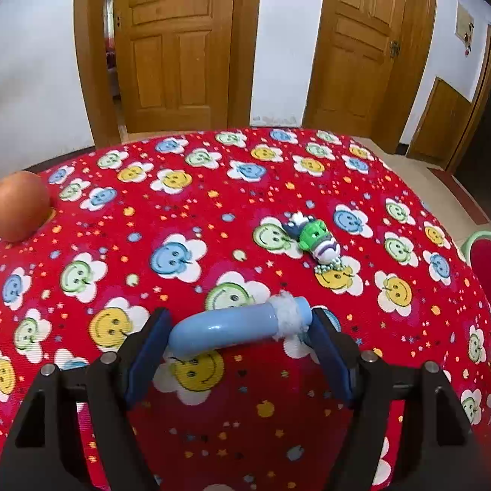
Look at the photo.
If you measured straight from the red flowered cloth at x=178, y=224 to the light blue tube-shaped bottle at x=285, y=314 with a ruler, what would you get? Use a full sentence.
Answer:
Taking depth into account, the red flowered cloth at x=178, y=224 and the light blue tube-shaped bottle at x=285, y=314 are 4.2 in apart.
